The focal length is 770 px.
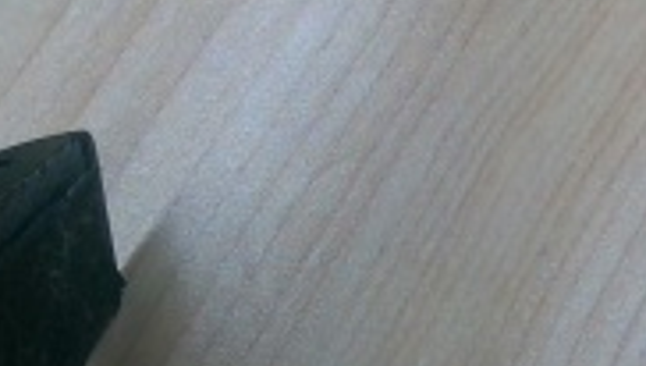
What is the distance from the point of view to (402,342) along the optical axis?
0.093m

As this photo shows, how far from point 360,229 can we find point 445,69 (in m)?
0.026

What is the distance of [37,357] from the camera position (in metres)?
0.075

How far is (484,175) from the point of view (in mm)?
99

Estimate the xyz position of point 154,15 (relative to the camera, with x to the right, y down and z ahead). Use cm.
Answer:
(-2.4, -2.4, 11.5)

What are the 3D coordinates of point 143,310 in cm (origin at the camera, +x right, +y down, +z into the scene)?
(-2.1, 1.6, 9.9)

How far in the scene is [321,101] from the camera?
0.107m

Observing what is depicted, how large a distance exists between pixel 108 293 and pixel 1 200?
0.025m

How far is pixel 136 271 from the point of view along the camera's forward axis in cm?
10.1

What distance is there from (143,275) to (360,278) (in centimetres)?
2.7

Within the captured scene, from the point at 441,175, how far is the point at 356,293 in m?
0.019

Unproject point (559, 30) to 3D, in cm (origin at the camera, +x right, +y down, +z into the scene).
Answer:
(3.4, -2.2, 10.6)

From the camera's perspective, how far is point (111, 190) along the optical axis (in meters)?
0.106

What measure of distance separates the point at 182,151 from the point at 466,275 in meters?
0.041

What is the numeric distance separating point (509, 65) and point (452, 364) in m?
0.042

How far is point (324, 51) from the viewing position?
110 mm

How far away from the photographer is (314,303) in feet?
0.316

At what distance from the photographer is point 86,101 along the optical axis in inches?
4.38
